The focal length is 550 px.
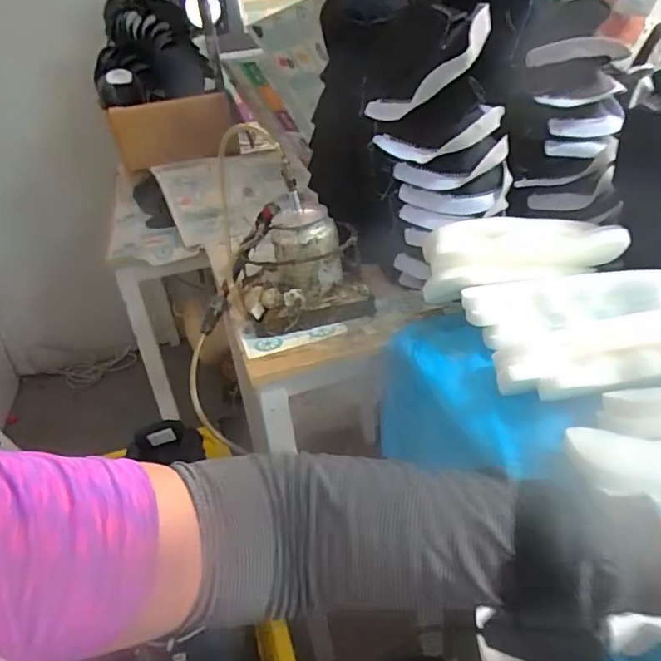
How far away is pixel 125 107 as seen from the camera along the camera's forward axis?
144.5 cm

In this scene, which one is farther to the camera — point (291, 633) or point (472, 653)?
point (472, 653)

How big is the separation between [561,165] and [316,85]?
653mm

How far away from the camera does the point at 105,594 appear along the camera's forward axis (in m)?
0.266

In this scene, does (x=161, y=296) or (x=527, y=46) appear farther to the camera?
(x=161, y=296)

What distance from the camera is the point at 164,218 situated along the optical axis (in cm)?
141.0

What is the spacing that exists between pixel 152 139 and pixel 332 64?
838 millimetres

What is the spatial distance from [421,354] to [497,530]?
18.51 inches

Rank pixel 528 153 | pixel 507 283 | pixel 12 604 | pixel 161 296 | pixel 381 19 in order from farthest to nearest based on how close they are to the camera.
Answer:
1. pixel 161 296
2. pixel 528 153
3. pixel 507 283
4. pixel 381 19
5. pixel 12 604

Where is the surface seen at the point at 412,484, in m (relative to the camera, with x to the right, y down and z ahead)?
(0.050, 0.093, 0.333)

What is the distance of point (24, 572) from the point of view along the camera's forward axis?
241mm

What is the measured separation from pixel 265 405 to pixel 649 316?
515mm

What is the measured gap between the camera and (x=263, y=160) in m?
1.523

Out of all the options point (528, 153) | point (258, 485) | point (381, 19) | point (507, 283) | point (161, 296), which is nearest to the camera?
point (258, 485)

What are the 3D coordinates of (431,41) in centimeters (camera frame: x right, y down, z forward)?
(13.2, -37.6, 71.9)

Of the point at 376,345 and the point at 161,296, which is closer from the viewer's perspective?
the point at 376,345

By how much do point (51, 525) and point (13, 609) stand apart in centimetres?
3.6

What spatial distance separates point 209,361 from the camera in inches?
88.77

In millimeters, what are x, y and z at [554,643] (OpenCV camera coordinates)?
(130, 182, 315)

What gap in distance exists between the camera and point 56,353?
228.6 centimetres

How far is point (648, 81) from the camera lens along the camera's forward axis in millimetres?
766

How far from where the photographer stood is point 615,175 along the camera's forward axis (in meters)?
0.836

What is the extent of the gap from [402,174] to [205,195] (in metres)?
0.657
